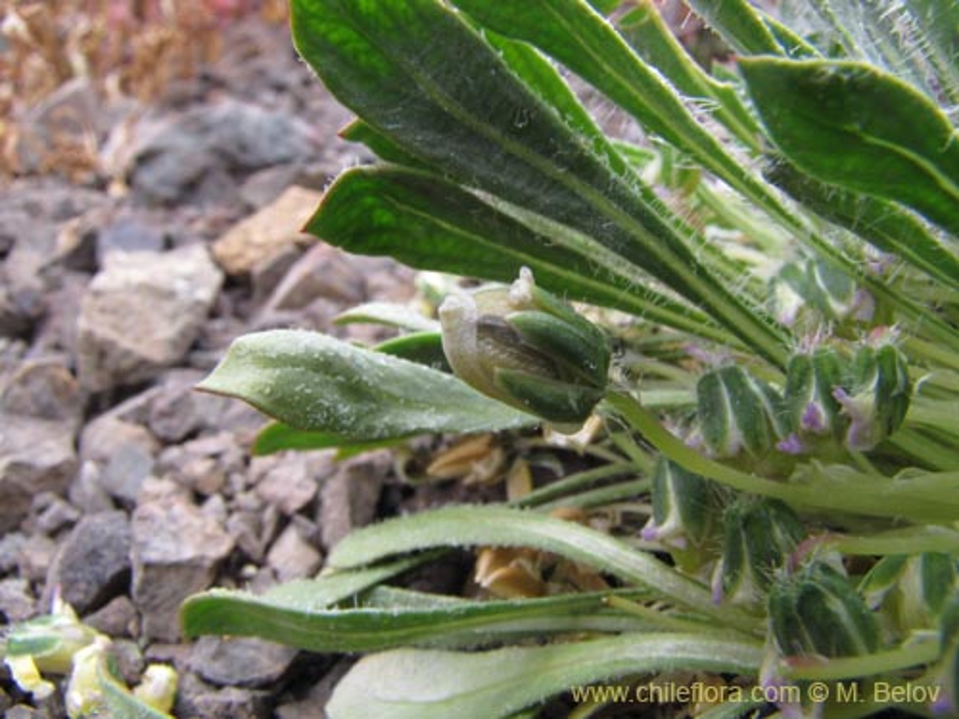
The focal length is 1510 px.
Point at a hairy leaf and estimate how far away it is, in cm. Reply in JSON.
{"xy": [351, 388], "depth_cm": 14.4}
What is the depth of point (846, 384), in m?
0.127
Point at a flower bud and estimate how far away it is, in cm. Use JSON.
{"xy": [526, 349], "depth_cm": 12.3}
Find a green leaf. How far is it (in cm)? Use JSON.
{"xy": [396, 618], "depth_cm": 14.0}
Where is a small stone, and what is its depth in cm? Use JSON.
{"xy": [171, 555], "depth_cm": 16.2}
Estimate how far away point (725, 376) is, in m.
0.134
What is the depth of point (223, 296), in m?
0.218
